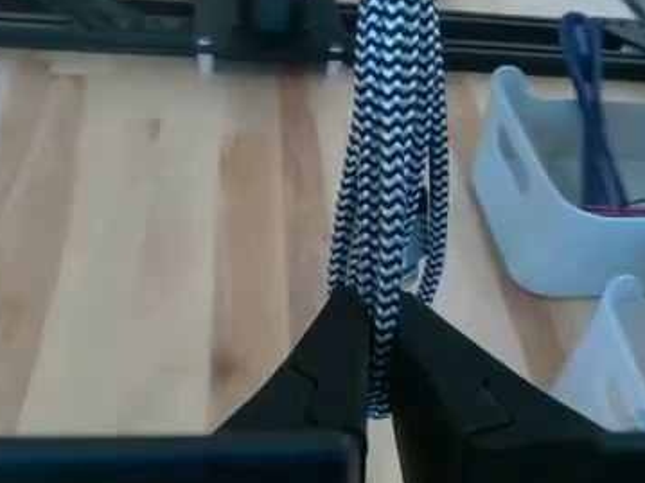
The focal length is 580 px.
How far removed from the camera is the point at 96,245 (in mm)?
347

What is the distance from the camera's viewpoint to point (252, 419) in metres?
0.06

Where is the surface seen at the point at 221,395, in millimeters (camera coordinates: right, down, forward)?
(-51, 77, 297)

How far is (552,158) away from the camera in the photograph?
433 mm

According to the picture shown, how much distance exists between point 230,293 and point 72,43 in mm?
275

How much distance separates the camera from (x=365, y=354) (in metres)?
0.08

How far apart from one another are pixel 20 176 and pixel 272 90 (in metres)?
0.20

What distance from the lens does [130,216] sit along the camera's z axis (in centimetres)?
36.4

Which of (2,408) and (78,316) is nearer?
(2,408)

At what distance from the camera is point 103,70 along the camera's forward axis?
45.7 cm

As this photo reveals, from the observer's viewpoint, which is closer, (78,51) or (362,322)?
(362,322)

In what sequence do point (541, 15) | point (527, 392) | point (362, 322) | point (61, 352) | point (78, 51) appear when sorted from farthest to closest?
point (541, 15) > point (78, 51) > point (61, 352) > point (362, 322) > point (527, 392)

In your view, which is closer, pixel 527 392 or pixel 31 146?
pixel 527 392

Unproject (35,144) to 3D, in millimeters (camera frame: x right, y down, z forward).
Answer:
(-198, -67, 396)

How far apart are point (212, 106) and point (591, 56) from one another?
0.28 m

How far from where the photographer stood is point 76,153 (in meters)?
0.39

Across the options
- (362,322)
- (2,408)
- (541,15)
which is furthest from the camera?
(541,15)

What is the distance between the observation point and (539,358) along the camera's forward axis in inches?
13.09

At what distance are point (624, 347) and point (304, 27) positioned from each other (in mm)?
350

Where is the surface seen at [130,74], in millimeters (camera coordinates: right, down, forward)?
(-154, -134, 457)

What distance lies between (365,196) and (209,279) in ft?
0.85

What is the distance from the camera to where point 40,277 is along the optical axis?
32.8 centimetres

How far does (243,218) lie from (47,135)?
0.513 feet
